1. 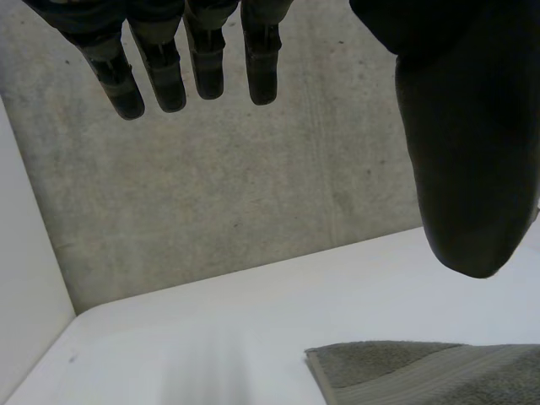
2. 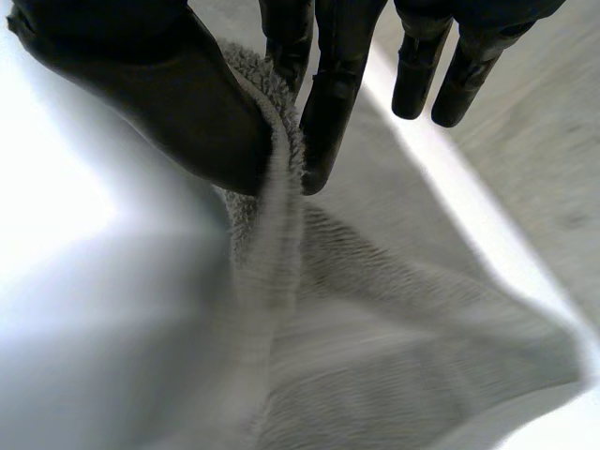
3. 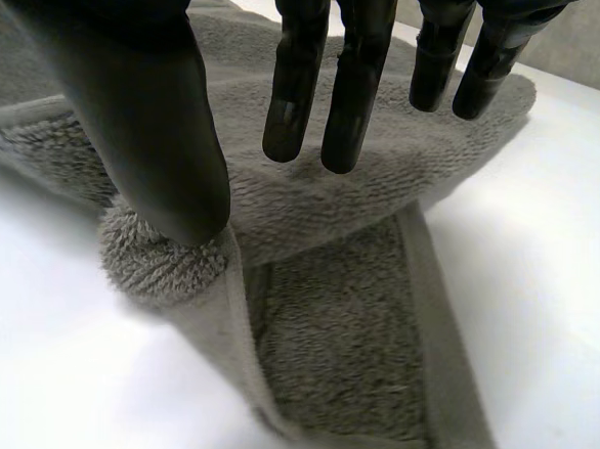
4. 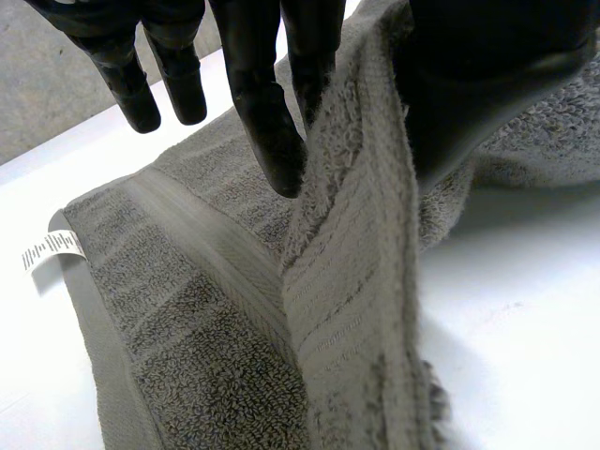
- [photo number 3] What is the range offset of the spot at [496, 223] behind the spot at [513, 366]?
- about 2.9 in
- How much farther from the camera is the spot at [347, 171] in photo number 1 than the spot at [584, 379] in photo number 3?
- 21.0 in
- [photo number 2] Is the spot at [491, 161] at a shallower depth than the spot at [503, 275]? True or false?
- false
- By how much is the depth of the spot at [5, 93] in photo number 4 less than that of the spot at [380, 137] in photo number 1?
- 6.7 in
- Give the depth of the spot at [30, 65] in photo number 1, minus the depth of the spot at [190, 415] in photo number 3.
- 17.1 in
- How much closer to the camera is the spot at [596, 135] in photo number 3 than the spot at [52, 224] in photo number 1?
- 10.0 in
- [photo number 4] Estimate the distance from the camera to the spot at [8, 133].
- about 22.5 in
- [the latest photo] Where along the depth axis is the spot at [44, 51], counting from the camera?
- about 21.7 in
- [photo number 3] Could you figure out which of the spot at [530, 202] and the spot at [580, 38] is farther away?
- the spot at [580, 38]
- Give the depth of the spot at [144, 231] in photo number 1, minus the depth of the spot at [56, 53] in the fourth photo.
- 4.6 in
